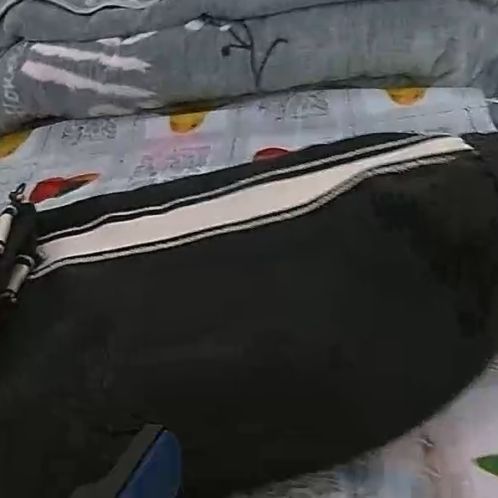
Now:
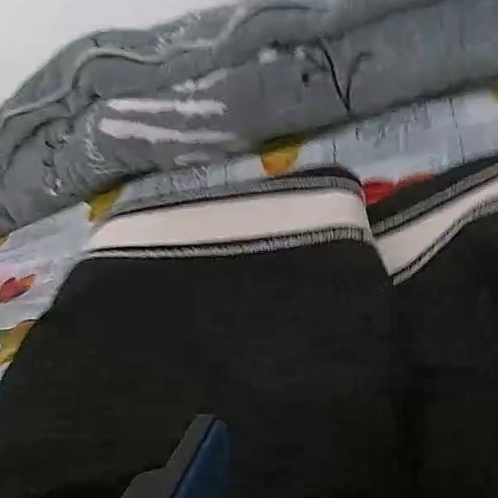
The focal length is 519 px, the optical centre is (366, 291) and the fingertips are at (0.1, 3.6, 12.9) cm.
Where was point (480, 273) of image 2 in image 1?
[375, 216]
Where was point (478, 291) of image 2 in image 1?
[375, 230]
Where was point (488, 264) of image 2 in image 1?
[382, 210]
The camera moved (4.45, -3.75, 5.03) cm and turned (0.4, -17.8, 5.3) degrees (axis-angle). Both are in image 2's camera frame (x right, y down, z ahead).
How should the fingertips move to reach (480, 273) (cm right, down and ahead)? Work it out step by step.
In image 1: (375, 216)
Lens distortion: small
With the camera's turn undone = (375, 216) rotated by (-0.4, 17.8, -5.3) degrees = (535, 207)
Disparity in y = 207 - 273 = -66 px
Pixels from centre = 207 - 291 = -84 px
Depth = (focal length * move down - pixels from centre * move ahead) / disparity = (519 * (-3.75) - (-84) * 5.03) / (-66) = (-1946.25 - (-422.52)) / (-66) = -1523.73 / (-66) = 23.1 cm
Right of the camera = (x - centre x) * depth / focal length = (480 - 366) * 23.1 / 519 = 5.1 cm
Down from the camera = (y - centre y) * depth / focal length = (273 - 291) * 23.1 / 519 = -0.8 cm
From the fingertips = (right, down, depth) - fingertips = (5.1, -0.8, 23.1) - (0.1, 3.6, 12.9) = (5.0, -4.4, 10.2) cm
Would the fingertips close on that exact spot? no
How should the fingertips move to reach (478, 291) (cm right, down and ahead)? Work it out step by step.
In image 1: (375, 230)
Lens distortion: small
With the camera's turn undone = (375, 230) rotated by (-0.4, 17.8, -5.3) degrees = (536, 222)
Disparity in y = 222 - 291 = -69 px
Pixels from centre = 222 - 291 = -69 px
Depth = (focal length * move down - pixels from centre * move ahead) / disparity = (519 * (-3.75) - (-69) * 5.03) / (-69) = (-1946.25 - (-347.07)) / (-69) = -1599.18 / (-69) = 23.2 cm
Right of the camera = (x - centre x) * depth / focal length = (478 - 366) * 23.2 / 519 = 5.0 cm
Down from the camera = (y - centre y) * depth / focal length = (291 - 291) * 23.2 / 519 = 0.0 cm
From the fingertips = (right, down, depth) - fingertips = (5.0, 0.0, 23.2) - (0.1, 3.6, 12.9) = (4.9, -3.6, 10.3) cm
Would the fingertips close on that exact spot? no
